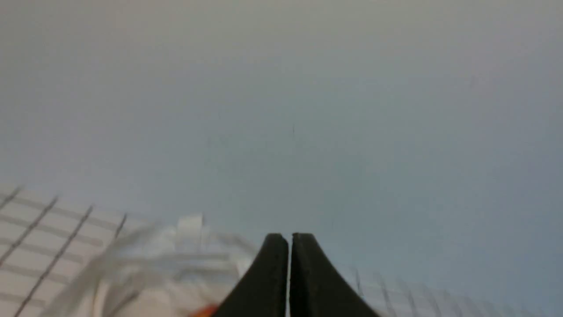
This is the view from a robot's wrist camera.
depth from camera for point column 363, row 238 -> Approximately 0.626 metres.
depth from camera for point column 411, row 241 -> Approximately 0.637 metres.
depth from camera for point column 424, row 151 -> Approximately 0.555 metres.
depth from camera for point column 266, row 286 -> Approximately 0.084 metres.
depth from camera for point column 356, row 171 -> Approximately 0.562 metres.
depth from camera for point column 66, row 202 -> Approximately 0.537 metres.
